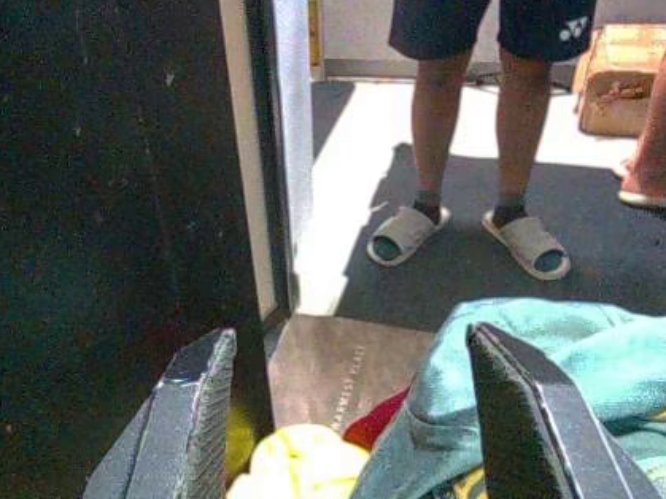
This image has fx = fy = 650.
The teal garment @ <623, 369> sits 10.9 in from the camera.
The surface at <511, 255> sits 58.9 in from the camera.
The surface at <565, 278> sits 56.3 in from the camera.
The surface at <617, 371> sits 10.9 in from the camera.
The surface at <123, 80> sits 9.9 in from the camera.
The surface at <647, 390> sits 10.8 in from the camera.
